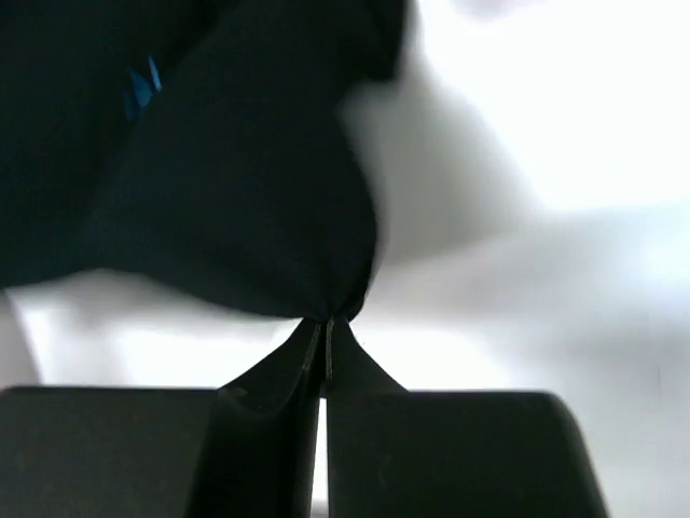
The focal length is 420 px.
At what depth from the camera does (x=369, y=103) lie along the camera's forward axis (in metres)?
0.274

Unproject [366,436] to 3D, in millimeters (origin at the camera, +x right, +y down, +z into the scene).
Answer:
(2, 13, 31)

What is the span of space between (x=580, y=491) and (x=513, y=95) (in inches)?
9.57

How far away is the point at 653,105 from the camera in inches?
8.02

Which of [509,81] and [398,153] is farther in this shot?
[398,153]

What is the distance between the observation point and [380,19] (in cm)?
24.7

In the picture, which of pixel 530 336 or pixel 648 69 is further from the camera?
pixel 530 336

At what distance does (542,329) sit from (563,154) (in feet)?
0.344

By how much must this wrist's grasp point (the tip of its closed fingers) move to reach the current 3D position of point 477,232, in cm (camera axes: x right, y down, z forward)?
(8.8, -3.7, 11.3)

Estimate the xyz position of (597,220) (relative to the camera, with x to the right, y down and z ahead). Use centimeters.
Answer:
(13.9, -2.5, 23.0)

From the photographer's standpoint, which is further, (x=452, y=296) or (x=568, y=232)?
(x=452, y=296)

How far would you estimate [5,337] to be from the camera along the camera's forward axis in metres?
0.721

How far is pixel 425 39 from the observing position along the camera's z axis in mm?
246

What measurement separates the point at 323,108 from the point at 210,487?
0.873 ft

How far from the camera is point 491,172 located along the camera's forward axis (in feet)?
0.820

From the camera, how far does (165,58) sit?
12.32 inches

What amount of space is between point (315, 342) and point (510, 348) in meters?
0.204

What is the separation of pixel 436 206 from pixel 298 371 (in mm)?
205

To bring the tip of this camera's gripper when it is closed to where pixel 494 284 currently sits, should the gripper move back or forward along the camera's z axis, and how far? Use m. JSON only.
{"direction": "forward", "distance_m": 0.116}

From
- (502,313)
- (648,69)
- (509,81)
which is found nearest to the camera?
(648,69)

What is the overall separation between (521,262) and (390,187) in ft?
0.314

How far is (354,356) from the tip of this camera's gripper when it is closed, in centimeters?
5.3

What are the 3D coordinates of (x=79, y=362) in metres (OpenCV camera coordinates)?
(-0.382, 0.138, 0.600)

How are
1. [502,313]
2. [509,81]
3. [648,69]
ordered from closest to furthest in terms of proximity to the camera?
[648,69], [509,81], [502,313]

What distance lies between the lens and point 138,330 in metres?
0.494

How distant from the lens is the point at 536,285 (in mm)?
255

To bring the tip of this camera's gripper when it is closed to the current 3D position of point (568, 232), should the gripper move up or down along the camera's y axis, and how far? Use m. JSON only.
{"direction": "up", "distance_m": 0.035}
